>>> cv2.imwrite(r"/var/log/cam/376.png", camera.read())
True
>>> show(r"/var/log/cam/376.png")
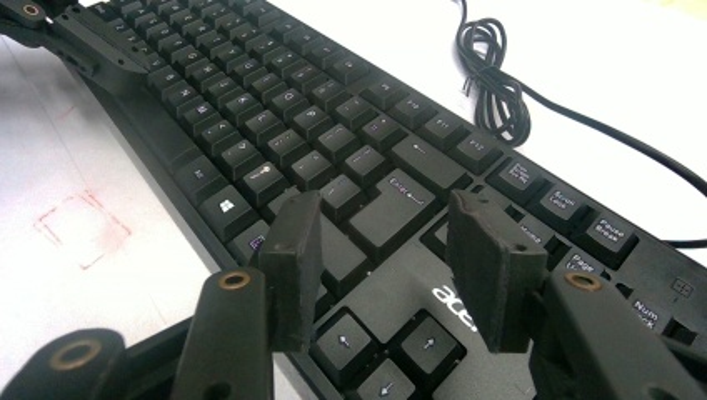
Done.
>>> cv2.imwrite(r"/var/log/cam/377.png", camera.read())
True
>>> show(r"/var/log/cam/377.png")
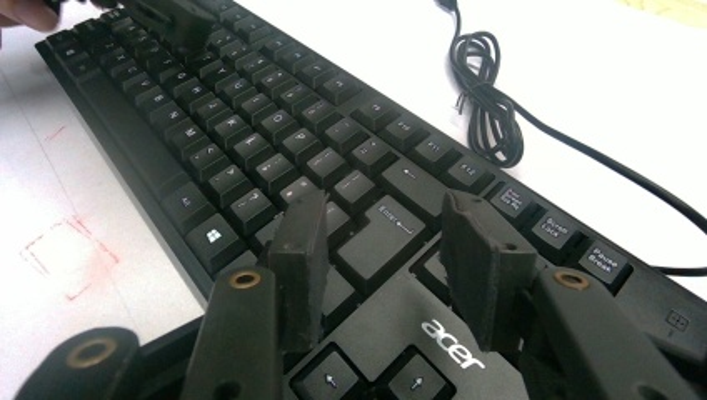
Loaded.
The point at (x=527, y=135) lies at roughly 8 inches from the camera.
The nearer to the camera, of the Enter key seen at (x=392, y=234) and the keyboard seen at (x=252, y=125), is the Enter key.
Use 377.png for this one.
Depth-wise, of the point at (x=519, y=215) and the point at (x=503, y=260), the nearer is the point at (x=503, y=260).
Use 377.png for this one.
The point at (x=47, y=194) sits 7 inches from the camera.
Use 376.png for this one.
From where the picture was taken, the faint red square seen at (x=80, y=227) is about 7 inches away.
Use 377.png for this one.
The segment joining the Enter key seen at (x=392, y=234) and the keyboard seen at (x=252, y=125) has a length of 4 inches.
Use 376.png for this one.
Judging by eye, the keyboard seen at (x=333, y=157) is 6 inches from the camera.
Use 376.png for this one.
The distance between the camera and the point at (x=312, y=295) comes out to 3 inches.
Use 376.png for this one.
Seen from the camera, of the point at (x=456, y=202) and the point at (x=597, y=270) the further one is the point at (x=597, y=270).
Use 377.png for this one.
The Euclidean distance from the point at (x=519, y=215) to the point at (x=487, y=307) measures 3 inches.
